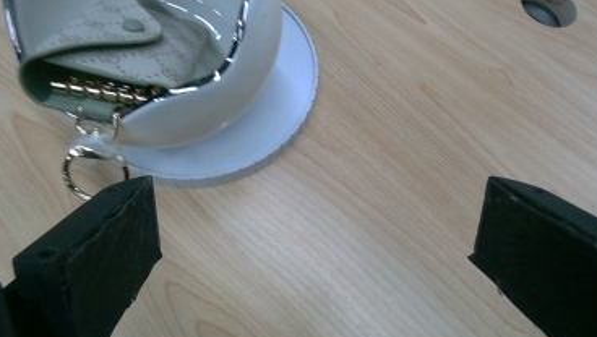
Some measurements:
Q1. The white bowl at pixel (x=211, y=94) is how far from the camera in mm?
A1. 150 millimeters

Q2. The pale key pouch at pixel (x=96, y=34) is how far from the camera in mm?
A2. 155 millimeters

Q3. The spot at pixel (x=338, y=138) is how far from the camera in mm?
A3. 245 millimeters

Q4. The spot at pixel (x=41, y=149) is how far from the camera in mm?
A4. 219 millimeters

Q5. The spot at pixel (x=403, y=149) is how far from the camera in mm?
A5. 247 millimeters

